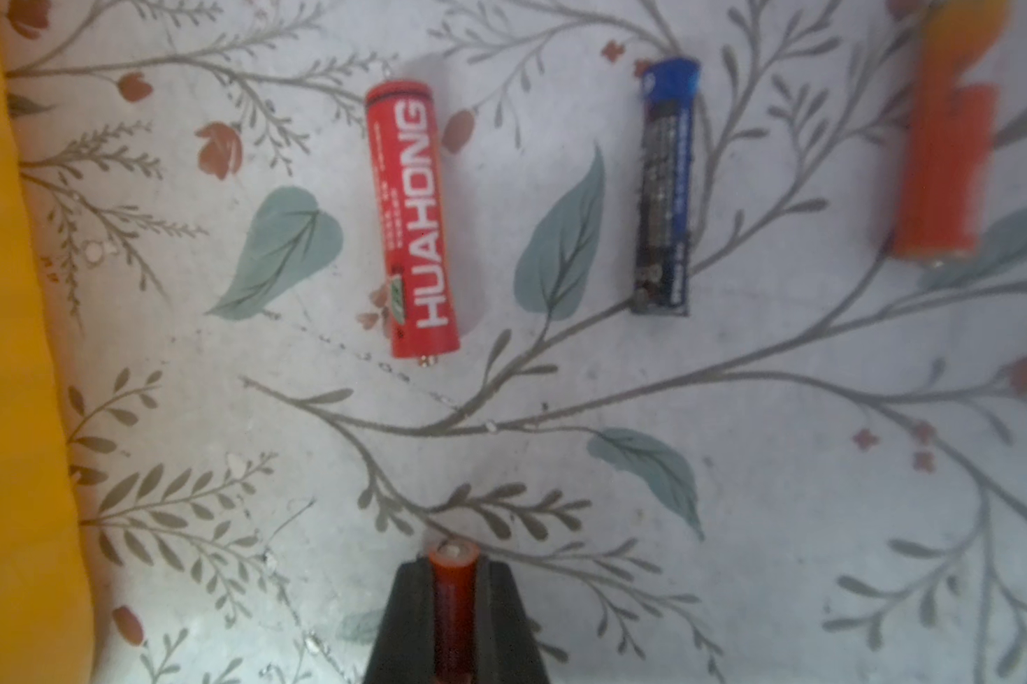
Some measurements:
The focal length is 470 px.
**Set the gripper width for the red battery at 400,109: how wide is it?**
11 mm

